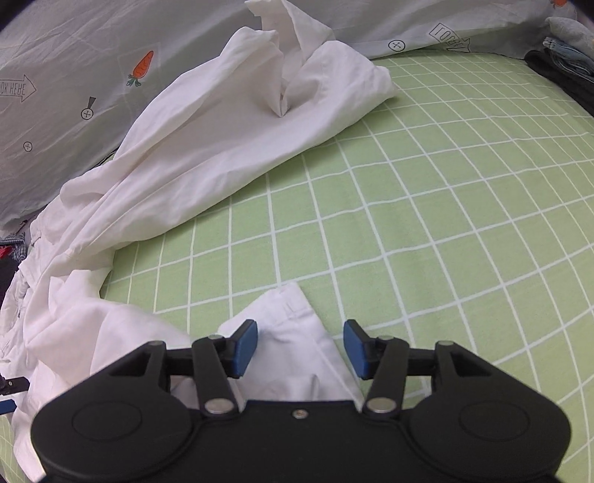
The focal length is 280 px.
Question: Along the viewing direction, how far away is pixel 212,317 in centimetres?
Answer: approx. 19.1 cm

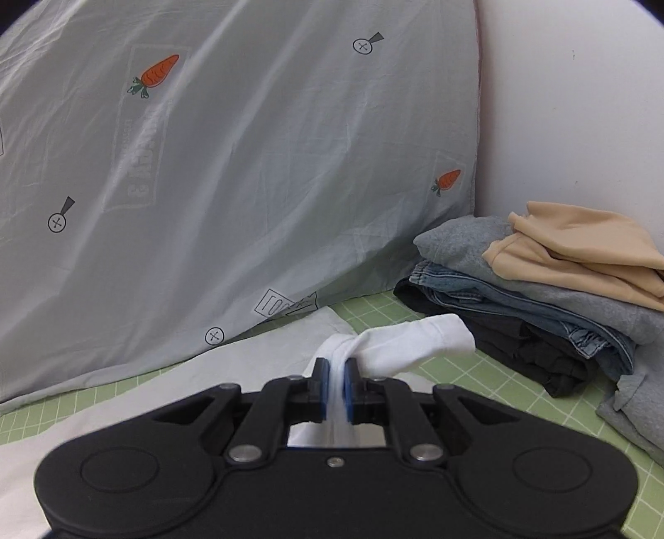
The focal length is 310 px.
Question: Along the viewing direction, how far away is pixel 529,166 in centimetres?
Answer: approx. 46.6 cm

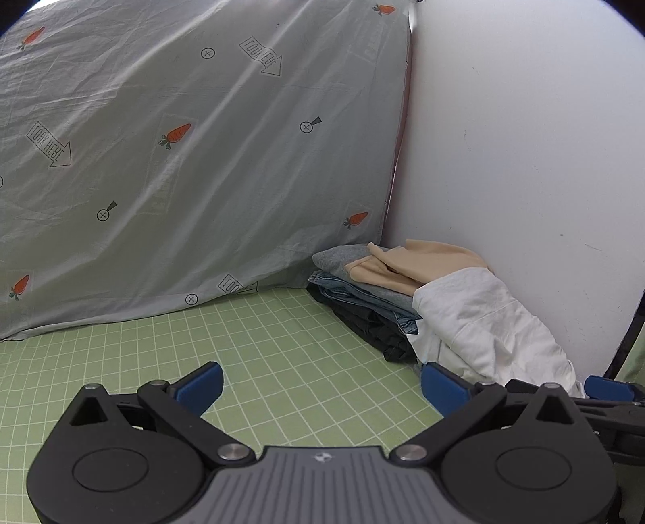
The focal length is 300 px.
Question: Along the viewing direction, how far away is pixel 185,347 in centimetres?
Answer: approx. 54.3 cm

